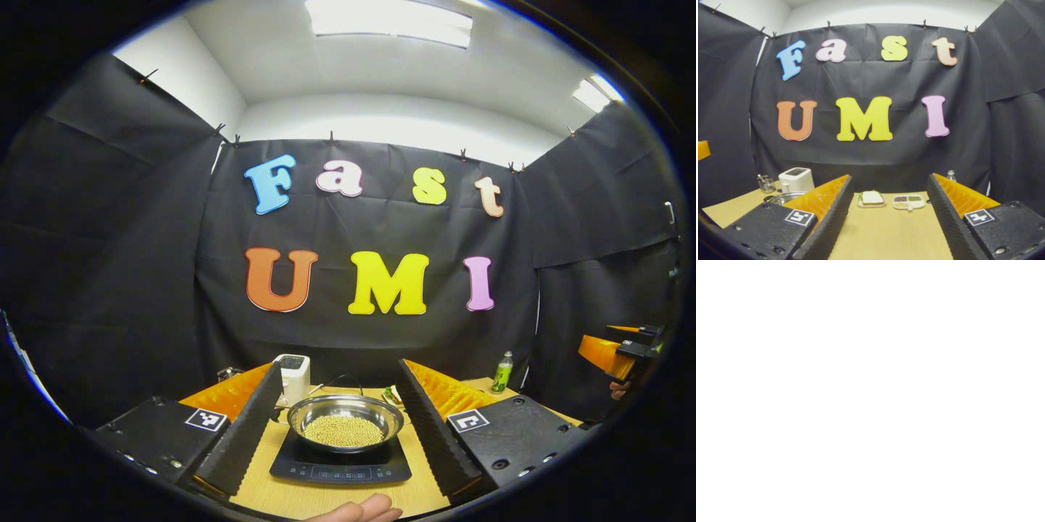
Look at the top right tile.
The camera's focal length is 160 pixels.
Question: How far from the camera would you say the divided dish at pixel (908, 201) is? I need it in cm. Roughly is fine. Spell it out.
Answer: seventy-three centimetres

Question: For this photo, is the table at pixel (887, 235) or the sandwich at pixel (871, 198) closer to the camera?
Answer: the table

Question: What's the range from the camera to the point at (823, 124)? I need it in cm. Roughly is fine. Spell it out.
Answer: one hundred four centimetres

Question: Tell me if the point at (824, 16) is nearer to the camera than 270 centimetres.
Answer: yep

